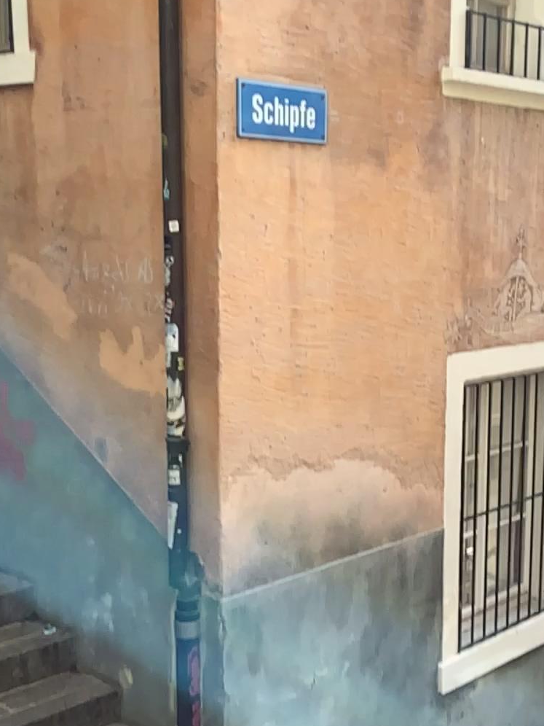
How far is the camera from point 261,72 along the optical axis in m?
4.62

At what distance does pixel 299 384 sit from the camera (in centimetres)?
486

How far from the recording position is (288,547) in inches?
194

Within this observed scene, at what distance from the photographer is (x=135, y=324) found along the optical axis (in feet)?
15.7

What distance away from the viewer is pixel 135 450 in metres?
4.87

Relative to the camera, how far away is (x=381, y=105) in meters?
5.02

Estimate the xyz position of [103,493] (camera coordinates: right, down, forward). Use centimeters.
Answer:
(-72, 56, 502)

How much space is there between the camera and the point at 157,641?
4.94m

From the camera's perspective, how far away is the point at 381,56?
197 inches

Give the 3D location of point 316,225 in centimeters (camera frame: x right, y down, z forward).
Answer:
(18, -57, 483)

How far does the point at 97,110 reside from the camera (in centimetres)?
479
